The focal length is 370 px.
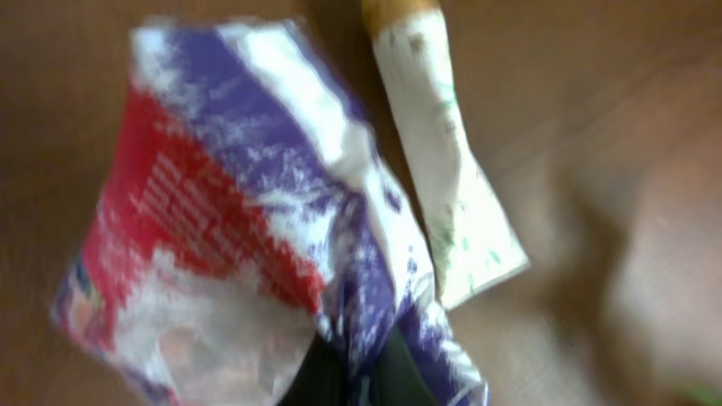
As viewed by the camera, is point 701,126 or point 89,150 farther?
point 701,126

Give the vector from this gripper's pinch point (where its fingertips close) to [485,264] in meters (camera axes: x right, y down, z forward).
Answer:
(0.081, 0.006, 0.143)

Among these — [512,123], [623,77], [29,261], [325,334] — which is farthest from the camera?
[623,77]

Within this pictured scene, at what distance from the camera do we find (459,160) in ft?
0.732

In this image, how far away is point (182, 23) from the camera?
0.228 m

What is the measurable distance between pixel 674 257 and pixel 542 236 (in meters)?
0.144

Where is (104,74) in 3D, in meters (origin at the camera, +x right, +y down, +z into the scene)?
(-0.155, -0.077, 0.217)

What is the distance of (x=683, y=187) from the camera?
33.1 cm

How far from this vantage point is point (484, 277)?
24.2 centimetres

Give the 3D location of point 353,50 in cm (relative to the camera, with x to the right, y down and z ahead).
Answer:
(-0.6, -10.8, 25.6)

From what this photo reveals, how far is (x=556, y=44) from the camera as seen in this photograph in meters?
0.299

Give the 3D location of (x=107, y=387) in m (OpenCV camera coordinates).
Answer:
(-0.151, 0.109, 0.214)

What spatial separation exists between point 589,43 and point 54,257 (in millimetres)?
418

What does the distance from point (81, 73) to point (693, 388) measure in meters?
0.539

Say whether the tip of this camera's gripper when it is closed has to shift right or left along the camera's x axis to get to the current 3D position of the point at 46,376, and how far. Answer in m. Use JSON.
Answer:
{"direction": "left", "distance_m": 0.179}

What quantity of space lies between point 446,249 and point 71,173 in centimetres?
23.0

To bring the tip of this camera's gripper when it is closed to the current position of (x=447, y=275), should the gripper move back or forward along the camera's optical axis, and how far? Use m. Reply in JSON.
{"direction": "forward", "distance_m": 0.141}

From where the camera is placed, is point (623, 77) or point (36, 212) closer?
point (36, 212)

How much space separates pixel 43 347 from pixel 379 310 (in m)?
0.235

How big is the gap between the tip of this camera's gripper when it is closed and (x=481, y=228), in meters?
0.158

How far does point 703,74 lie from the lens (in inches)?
13.39

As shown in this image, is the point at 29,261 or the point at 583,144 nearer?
the point at 29,261

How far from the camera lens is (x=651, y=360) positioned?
31.8cm

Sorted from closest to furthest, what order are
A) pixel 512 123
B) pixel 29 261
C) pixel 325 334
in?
pixel 325 334, pixel 29 261, pixel 512 123

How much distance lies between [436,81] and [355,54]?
2.72 inches

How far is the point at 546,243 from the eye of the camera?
0.961 ft

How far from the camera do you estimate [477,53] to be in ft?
0.920
